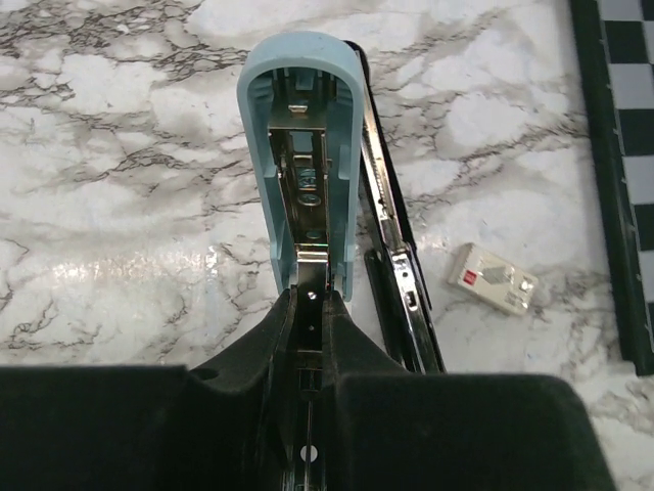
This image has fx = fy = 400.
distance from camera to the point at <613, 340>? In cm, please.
29.8 centimetres
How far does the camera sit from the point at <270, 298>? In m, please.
0.264 metres
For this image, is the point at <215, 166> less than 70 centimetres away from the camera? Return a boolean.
True
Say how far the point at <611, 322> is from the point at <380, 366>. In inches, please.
11.8 inches
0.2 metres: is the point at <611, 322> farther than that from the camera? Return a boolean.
True
